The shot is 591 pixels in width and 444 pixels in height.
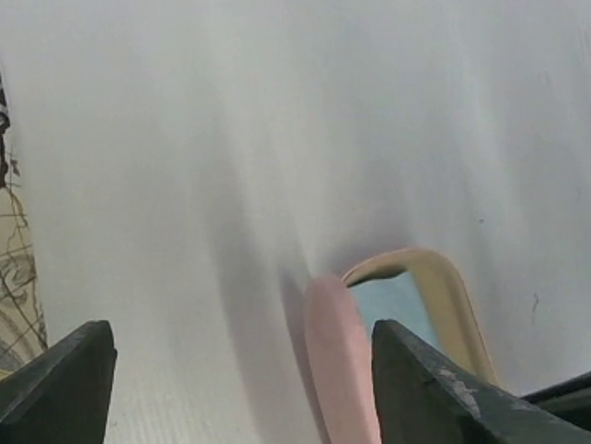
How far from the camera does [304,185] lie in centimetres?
30.6

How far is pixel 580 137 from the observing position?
0.41 m

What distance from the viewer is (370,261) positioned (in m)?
0.28

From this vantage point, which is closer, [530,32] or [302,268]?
[302,268]

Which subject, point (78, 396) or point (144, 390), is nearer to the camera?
point (78, 396)

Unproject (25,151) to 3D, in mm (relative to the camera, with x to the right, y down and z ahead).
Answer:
(-106, -28, 246)

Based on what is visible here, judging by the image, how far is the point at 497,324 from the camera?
0.35 m

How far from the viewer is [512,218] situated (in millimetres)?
368

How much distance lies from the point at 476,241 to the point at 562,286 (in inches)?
2.63

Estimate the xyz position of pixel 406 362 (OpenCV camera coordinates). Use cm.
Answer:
(2.0, 2.5, 11.6)

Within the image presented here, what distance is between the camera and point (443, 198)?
0.35 meters

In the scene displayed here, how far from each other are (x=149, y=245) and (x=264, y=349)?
0.07 metres

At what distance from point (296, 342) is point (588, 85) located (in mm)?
267

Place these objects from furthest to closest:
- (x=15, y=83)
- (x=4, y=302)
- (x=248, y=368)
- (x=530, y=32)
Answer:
1. (x=530, y=32)
2. (x=248, y=368)
3. (x=15, y=83)
4. (x=4, y=302)

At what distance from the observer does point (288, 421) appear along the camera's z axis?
0.28m

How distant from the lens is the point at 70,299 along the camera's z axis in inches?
9.61

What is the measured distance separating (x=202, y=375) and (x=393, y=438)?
0.503 ft

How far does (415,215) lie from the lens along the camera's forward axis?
335 mm

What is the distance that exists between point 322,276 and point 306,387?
50mm

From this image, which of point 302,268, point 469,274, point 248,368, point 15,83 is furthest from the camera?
point 469,274

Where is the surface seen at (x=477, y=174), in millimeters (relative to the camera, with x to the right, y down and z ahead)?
(99, -26, 361)

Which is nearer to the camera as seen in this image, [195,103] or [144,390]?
[144,390]

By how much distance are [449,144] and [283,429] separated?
0.581 ft
